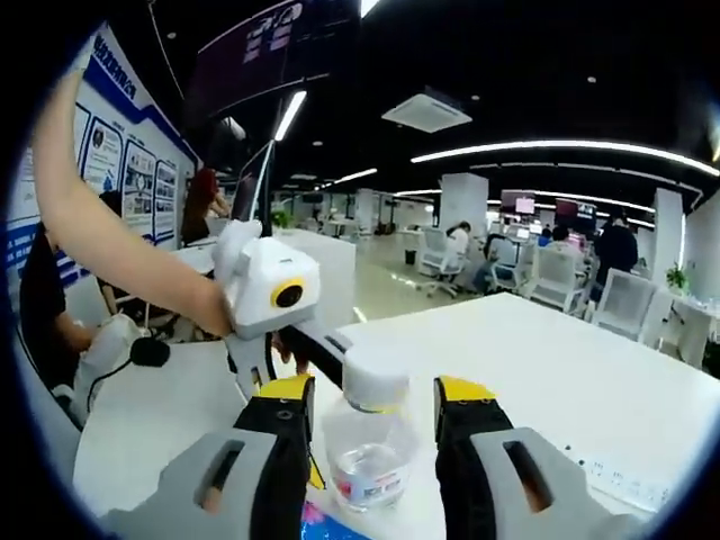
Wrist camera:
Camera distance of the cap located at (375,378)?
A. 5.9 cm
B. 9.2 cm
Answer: B
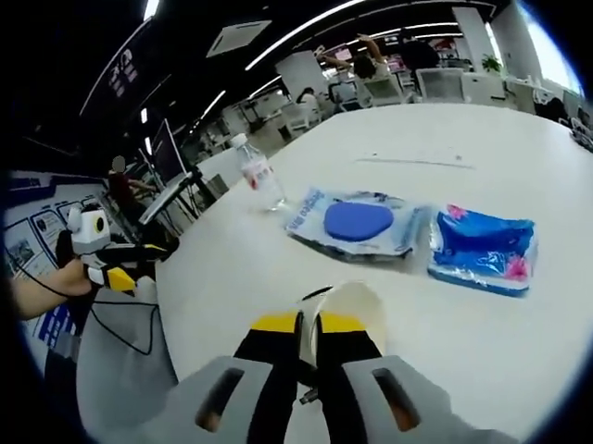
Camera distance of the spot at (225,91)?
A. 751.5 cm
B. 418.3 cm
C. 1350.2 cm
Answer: B
